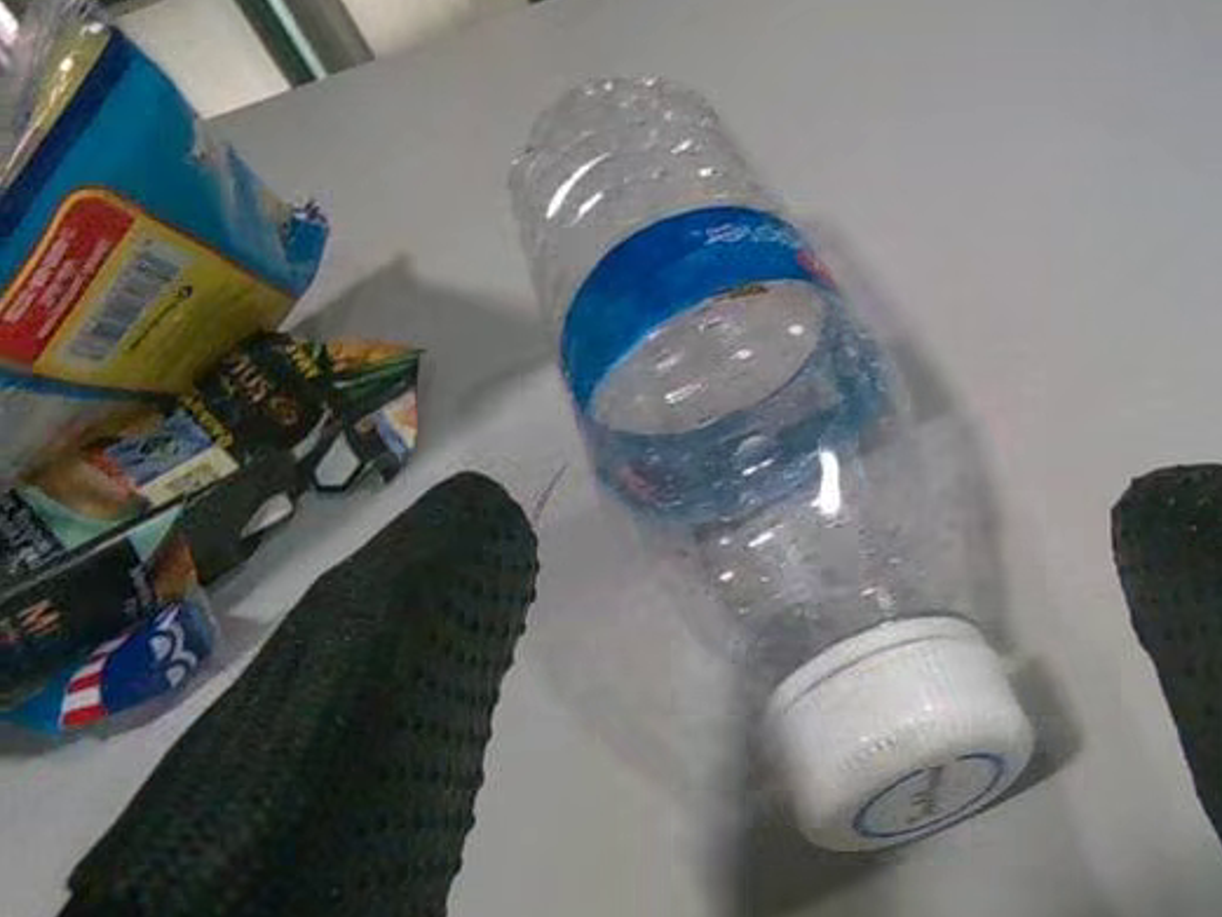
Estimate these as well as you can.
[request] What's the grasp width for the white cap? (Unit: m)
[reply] About 0.029 meters.
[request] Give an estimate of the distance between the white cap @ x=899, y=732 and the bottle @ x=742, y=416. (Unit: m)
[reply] About 0.054 meters.
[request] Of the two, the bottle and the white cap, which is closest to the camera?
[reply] The white cap.
